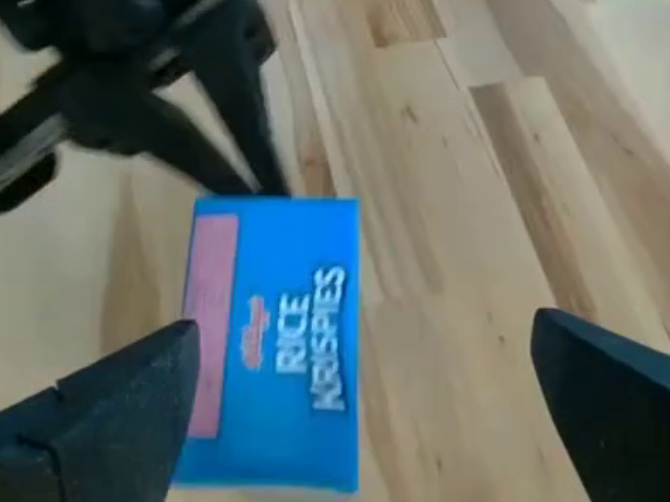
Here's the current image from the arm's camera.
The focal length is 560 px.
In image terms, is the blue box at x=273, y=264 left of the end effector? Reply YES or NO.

YES.

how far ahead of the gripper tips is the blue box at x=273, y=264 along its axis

4.2 cm.

